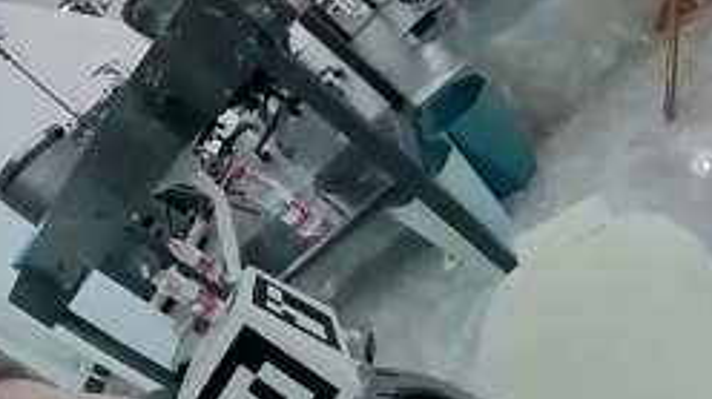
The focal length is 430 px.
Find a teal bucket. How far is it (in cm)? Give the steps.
Location: (515, 156)
Opposite edges: (437, 94), (536, 173)
Size in the image = √((536 - 437)² + (173 - 94)²) = 127 px
Physical size ≈ 34.8 cm
Distance from the camera = focal length × physical size / size in the image = 430 × 34.8 / 127 = 117.8 cm
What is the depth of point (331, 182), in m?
1.17
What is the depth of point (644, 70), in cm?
103.6
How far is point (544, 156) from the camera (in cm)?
116.4
